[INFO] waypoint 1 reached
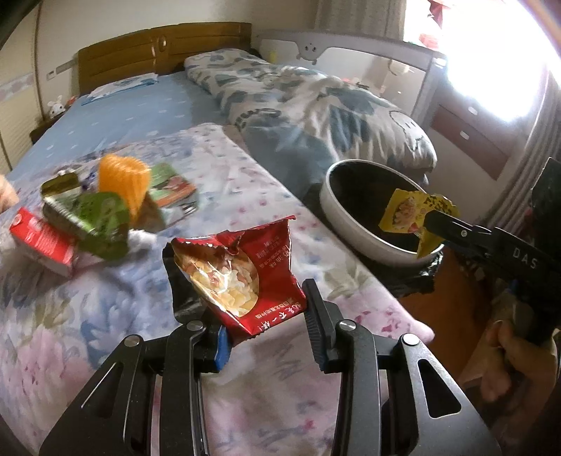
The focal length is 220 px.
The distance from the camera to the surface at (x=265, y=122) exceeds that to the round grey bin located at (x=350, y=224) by 0.171 m.
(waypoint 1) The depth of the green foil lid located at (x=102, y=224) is 0.153 m.
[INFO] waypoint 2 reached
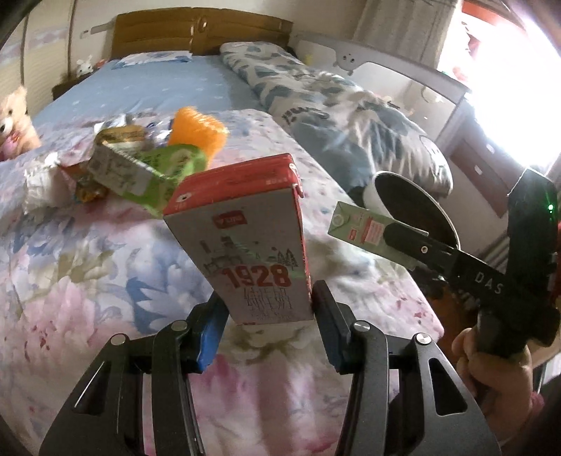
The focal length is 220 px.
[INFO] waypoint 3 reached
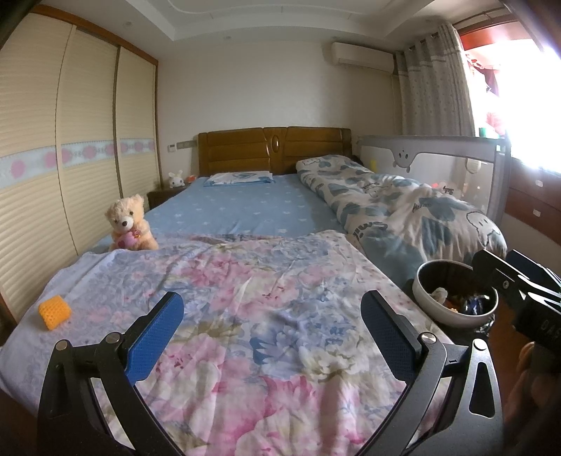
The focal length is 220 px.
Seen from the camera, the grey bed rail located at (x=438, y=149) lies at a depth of 0.930 m.
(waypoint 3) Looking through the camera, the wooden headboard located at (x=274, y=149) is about 2.325 m away.
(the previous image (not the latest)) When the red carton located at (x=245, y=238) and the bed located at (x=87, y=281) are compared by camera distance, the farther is the bed.
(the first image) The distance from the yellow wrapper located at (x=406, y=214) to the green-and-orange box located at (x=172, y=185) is 0.238 m.
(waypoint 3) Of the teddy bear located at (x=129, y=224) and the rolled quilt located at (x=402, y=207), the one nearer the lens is the teddy bear.
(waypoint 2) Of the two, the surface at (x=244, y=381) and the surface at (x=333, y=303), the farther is the surface at (x=244, y=381).
